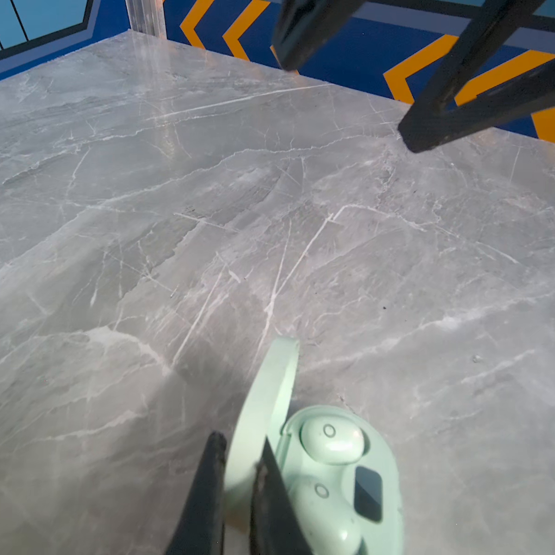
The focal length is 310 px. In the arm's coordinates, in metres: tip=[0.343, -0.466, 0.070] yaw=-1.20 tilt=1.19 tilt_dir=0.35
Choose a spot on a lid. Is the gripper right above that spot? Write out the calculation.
Lid: at (265, 405)
Where the gripper would land: (235, 451)
Gap right in the picture ~ 0.008 m
Gap up in the picture ~ 0.006 m
Picture right, in the arm's axes = (cos(yaw), sin(yaw)) = (cos(-1.20), sin(-1.20)) = (0.362, -0.932)
Picture up, in the arm's axes = (-sin(yaw), cos(yaw)) = (0.932, 0.362)
Move = gap right * picture right + gap up * picture up = 0.008 * (0.362, -0.932) + 0.006 * (0.932, 0.362) = (0.008, -0.005) m
Goal = tip + move = (0.343, -0.466) + (0.008, -0.005) = (0.351, -0.471) m
Length of the move = sqrt(0.008**2 + (-0.005)**2) = 0.009 m
Lined up (within 0.02 m)? 0.009 < 0.02, so yes
